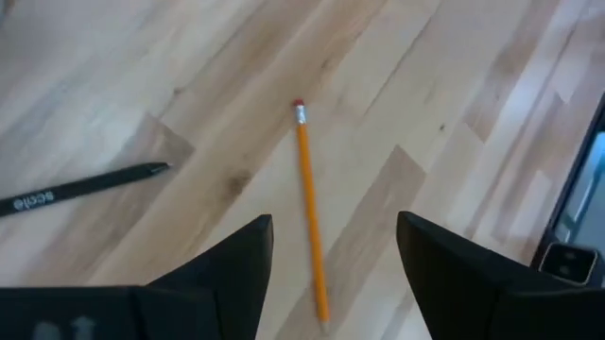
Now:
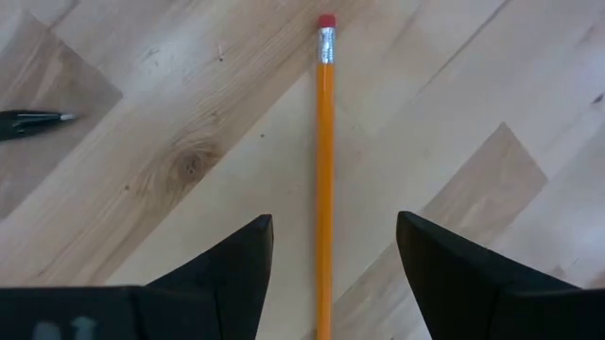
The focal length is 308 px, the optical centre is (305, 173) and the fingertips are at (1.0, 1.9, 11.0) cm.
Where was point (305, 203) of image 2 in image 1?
[299, 201]
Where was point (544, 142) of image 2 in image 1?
[420, 152]
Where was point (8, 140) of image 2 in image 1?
[138, 179]
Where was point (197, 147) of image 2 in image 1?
[237, 175]
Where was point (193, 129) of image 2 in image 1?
[234, 165]
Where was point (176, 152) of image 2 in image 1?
[226, 178]
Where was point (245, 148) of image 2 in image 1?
[264, 173]
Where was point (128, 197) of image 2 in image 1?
[201, 206]
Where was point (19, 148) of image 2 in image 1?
[141, 184]
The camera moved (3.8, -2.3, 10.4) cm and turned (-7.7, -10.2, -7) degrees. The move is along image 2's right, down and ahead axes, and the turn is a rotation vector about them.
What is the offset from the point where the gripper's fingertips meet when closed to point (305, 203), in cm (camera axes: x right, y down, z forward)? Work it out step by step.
In image 1: (299, 201)
Lens distortion: small
Corrected for the turn = (299, 201) rotated by (7.7, 10.2, 7) degrees = (353, 162)
Shift in x = 353 - 305 = 48 px
Pixels from centre = 353 - 305 = 48 px
Depth = (focal length * move right - pixels from centre * move ahead) / shift = (308 * 3.8 - 48 * 10.4) / 48 = (1170.4 - 499.2) / 48 = 671.2 / 48 = 14.0 cm
Right of the camera = (x - centre x) * depth / focal length = (305 - 305) * 14.0 / 308 = 0.0 cm
Down from the camera = (y - centre y) * depth / focal length = (203 - 173) * 14.0 / 308 = 1.4 cm
Offset = (right, down, depth) - fingertips = (0.0, 1.4, 14.0) - (1.0, 1.9, 11.0) = (-1.0, -0.5, 3.0) cm
If I closed now, would that point be between the fingertips? no
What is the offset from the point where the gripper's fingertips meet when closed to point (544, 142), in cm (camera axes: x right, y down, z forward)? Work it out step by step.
In image 1: (420, 152)
Lens distortion: small
Corrected for the turn = (420, 152) rotated by (7.7, 10.2, 7) degrees = (495, 125)
Shift in x = 495 - 544 = -49 px
Pixels from centre = 495 - 305 = 190 px
Depth = (focal length * move right - pixels from centre * move ahead) / shift = (308 * 3.8 - 190 * 10.4) / (-49) = (1170.4 - 1976) / (-49) = -805.6 / (-49) = 16.4 cm
Right of the camera: about 12.9 cm
Down from the camera: about -1.7 cm
Offset = (right, down, depth) - fingertips = (12.9, -1.7, 16.4) - (1.0, 1.9, 11.0) = (11.9, -3.6, 5.4) cm
If I closed now, would that point be between the fingertips? no
